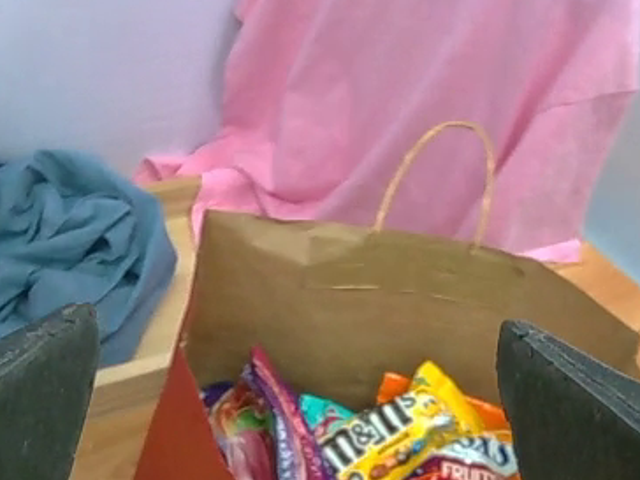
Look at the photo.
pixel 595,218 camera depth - 97.8 centimetres
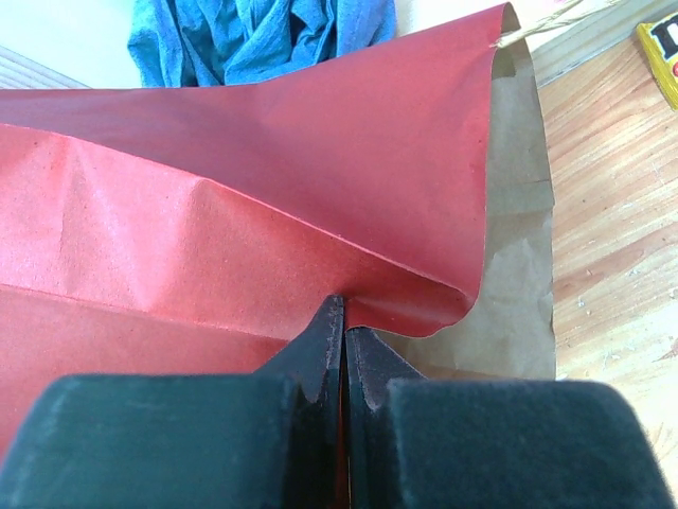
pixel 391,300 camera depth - 13.5 centimetres
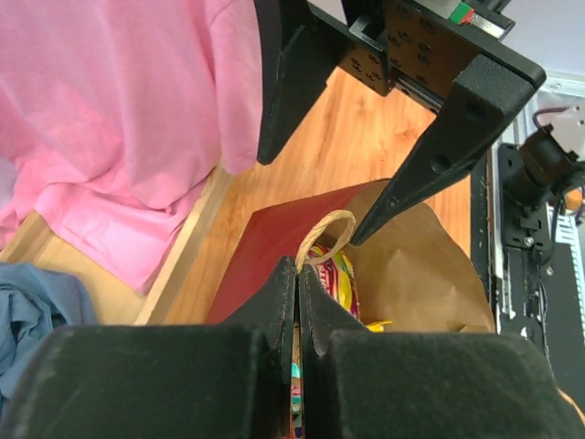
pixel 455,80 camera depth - 11.6 centimetres
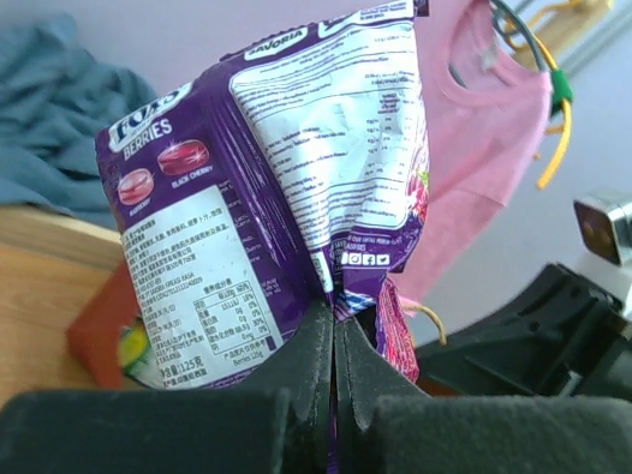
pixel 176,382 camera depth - 13.9 centimetres
